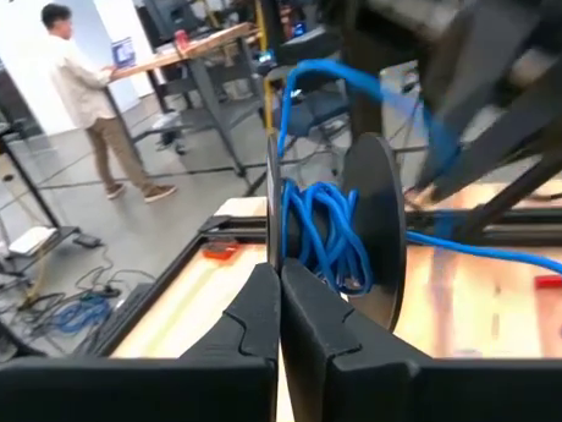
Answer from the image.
Where along the depth axis is the spot at x=314, y=344, counting from the camera? approximately 6.9 centimetres
From where this photo was taken, how far away is the dark spool near x=375, y=223? approximately 12.7 centimetres
Depth estimate for the spot at x=483, y=22, please. approximately 16.7 centimetres
Find the distance between the spot at x=534, y=312 and the camera. approximately 49.5 centimetres
